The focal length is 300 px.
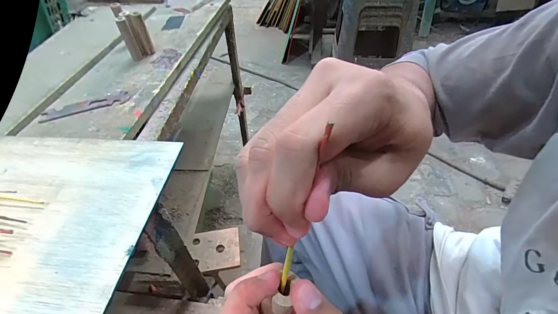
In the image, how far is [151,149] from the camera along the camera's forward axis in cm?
39.8

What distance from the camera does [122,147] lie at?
40.4 cm

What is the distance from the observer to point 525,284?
0.23 meters

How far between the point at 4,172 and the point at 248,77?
4.890ft

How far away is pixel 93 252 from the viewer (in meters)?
0.30

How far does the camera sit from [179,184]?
73.5 cm

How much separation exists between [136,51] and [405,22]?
126.9cm

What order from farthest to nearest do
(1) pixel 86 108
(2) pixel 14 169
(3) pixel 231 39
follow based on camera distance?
(3) pixel 231 39
(1) pixel 86 108
(2) pixel 14 169

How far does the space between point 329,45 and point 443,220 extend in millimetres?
1379

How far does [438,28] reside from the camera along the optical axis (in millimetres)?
2295

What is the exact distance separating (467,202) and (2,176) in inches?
50.96

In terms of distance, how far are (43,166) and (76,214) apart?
10.8 centimetres

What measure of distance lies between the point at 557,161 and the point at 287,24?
244.3 centimetres

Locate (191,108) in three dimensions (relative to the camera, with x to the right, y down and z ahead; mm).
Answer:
(-271, -148, 932)

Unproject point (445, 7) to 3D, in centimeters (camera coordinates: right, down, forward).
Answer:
(122.6, -109.7, 222.5)

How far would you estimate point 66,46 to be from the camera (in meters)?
0.67

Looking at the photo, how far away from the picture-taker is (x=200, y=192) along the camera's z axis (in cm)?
72.2

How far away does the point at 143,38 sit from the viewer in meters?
0.59

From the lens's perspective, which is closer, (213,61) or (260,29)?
(213,61)

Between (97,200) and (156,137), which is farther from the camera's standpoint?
(156,137)

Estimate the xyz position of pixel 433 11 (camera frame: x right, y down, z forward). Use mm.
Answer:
(1115, -1048, 2186)

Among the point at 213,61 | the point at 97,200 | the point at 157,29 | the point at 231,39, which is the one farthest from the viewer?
the point at 213,61

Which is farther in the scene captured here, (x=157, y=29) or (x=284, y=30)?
(x=284, y=30)
